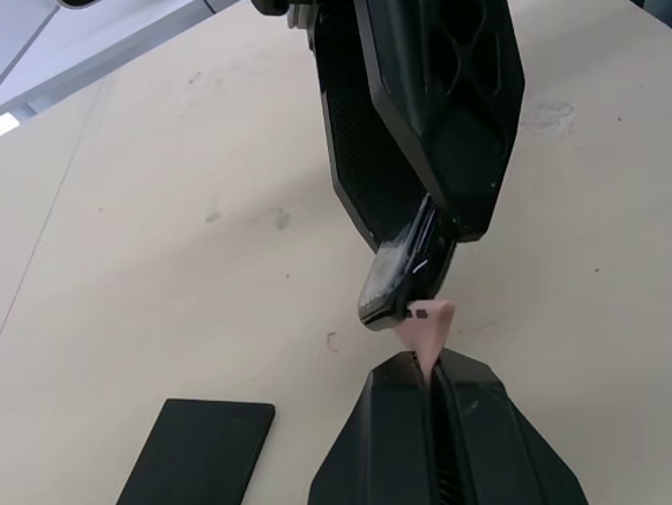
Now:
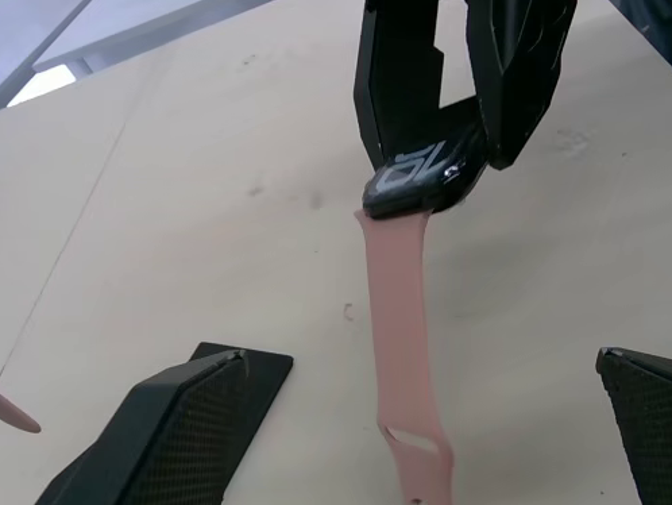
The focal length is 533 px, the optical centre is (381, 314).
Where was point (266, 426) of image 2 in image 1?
[253, 490]
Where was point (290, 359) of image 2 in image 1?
[271, 408]
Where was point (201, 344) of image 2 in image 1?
[168, 402]
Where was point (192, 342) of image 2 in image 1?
[158, 401]
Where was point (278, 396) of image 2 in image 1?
[263, 452]
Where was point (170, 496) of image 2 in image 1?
on the gripper
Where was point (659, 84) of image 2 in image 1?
[642, 40]
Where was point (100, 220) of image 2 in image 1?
[50, 272]
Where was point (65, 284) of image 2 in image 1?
[17, 347]
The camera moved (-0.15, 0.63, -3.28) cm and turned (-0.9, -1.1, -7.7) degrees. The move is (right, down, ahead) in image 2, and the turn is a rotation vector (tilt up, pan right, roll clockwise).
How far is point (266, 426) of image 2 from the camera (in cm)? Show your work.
Same point in image 1: (253, 490)
Lens distortion: small
Without the rotation = (253, 490) rotated by (0.9, 1.1, 7.7) degrees = (243, 462)
Shift in y = 462 - 426 = 36 px
Pixels from centre = 462 - 314 = 148 px
Depth = (focal length * move down - pixels from centre * move ahead) / shift = (533 * 0.63 - 148 * (-3.28)) / 36 = (335.79 - (-485.44)) / 36 = 821.23 / 36 = 22.8 cm
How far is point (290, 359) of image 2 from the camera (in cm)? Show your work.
Same point in image 1: (271, 408)
Lens distortion: small
Without the rotation = (271, 408) rotated by (0.9, 1.1, 7.7) degrees = (271, 384)
Shift in y = 384 - 359 = 25 px
Pixels from centre = 384 - 314 = 70 px
Depth = (focal length * move down - pixels from centre * move ahead) / shift = (533 * 0.63 - 70 * (-3.28)) / 25 = (335.79 - (-229.6)) / 25 = 565.39 / 25 = 22.6 cm
